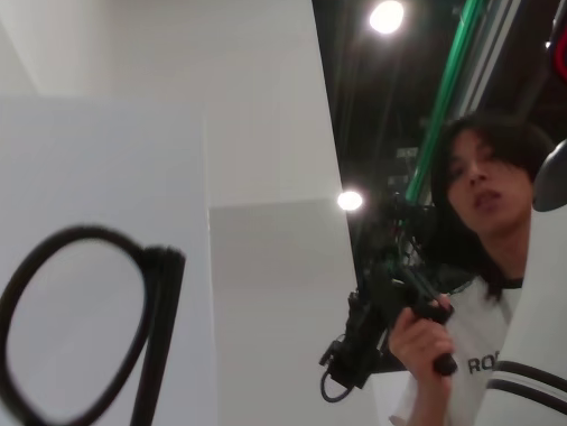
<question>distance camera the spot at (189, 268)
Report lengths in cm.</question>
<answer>88.3 centimetres.</answer>
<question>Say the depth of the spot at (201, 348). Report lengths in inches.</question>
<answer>32.7 inches.</answer>
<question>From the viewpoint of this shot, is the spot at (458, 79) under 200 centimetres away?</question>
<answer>Nope.</answer>
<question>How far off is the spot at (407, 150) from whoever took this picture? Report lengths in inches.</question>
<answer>168.2 inches.</answer>
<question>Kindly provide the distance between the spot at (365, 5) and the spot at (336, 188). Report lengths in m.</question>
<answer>1.617 metres.</answer>
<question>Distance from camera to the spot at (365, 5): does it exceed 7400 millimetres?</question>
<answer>Nope.</answer>
